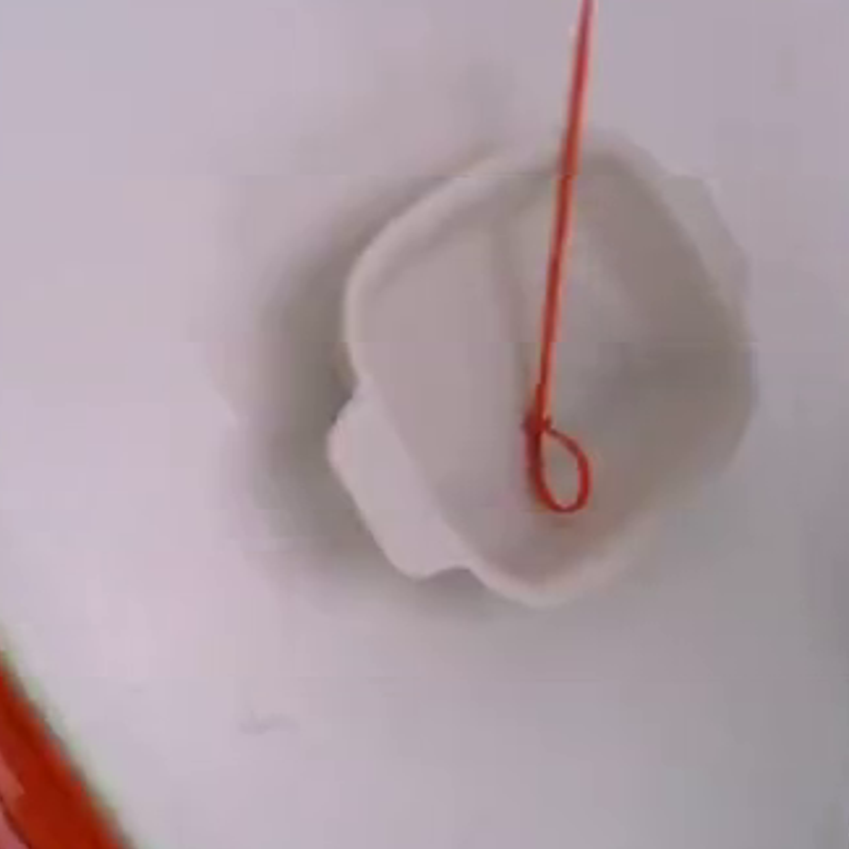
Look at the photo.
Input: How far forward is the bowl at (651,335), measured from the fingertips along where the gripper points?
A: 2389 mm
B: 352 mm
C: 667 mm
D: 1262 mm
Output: B: 352 mm
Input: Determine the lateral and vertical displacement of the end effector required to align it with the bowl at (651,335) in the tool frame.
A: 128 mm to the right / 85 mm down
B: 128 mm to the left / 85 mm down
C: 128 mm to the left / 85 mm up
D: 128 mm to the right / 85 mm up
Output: A: 128 mm to the right / 85 mm down
